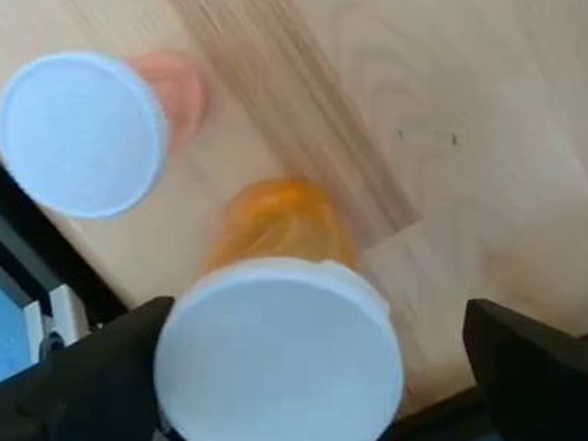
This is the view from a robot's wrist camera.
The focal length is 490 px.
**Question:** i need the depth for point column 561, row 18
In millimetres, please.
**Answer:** 123 mm.

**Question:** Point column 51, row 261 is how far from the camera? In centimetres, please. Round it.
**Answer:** 15 cm.

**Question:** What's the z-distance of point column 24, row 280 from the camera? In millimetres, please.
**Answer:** 152 mm.

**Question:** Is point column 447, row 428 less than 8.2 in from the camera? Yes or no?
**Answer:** Yes.

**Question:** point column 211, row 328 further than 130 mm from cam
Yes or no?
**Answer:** No.

